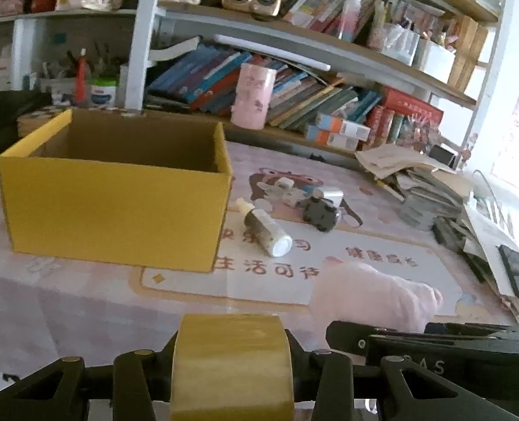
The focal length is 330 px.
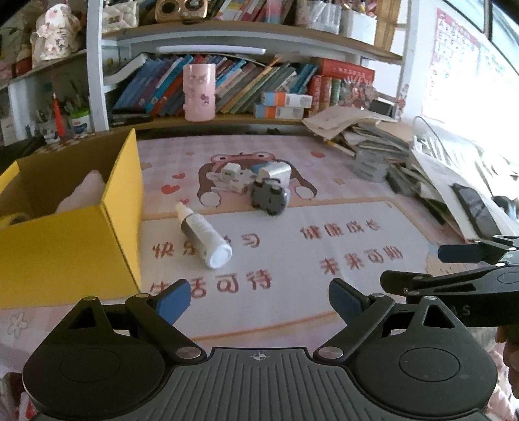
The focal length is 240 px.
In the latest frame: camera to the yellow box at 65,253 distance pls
6.4 in
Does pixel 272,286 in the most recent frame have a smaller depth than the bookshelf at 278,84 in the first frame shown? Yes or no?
yes
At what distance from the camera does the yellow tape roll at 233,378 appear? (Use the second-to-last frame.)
3.2 in
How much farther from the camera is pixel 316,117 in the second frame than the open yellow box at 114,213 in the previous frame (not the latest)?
13.1 in
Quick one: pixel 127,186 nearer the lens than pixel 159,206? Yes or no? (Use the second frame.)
yes
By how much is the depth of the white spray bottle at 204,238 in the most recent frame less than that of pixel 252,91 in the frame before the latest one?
20.5 in
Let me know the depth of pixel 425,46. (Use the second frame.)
30.1 in
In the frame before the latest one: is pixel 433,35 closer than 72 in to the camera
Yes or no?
yes
